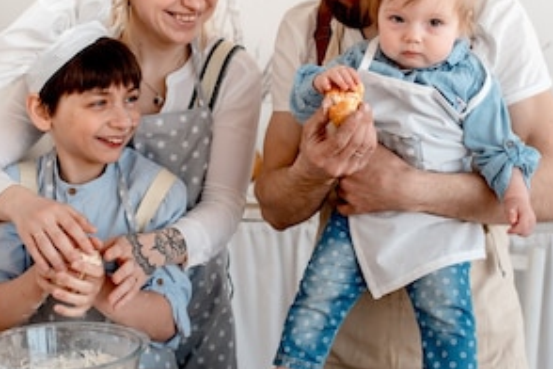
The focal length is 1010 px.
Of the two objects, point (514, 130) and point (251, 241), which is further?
point (251, 241)

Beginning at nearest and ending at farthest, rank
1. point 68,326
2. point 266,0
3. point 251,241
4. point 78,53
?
point 68,326, point 78,53, point 251,241, point 266,0

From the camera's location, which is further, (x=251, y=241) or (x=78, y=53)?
(x=251, y=241)

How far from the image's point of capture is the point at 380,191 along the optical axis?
4.75 feet

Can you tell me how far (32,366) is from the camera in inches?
52.7

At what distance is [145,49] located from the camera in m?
1.74

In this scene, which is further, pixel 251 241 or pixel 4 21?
pixel 4 21

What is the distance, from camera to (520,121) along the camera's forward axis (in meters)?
1.54

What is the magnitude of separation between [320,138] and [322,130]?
0.01 metres

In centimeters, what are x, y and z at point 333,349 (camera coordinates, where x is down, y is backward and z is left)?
(26, -161, -9)

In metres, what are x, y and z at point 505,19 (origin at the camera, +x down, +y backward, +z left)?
(-0.24, -1.50, -0.33)

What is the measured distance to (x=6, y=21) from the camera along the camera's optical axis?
350 centimetres

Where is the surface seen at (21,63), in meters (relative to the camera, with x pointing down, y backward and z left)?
(-0.21, -1.72, 0.44)

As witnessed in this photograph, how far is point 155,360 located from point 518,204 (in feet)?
1.95

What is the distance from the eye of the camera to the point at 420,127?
58.3 inches

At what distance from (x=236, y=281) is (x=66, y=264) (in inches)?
52.0

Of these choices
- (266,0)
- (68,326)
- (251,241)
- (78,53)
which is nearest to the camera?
(68,326)

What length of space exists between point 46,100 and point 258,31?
1635mm

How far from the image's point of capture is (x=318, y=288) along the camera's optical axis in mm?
1485

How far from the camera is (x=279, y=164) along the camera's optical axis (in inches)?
63.4

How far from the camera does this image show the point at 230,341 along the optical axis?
1822 millimetres

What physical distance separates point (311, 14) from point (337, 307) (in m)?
0.47

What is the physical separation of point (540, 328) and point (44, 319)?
1.39 m
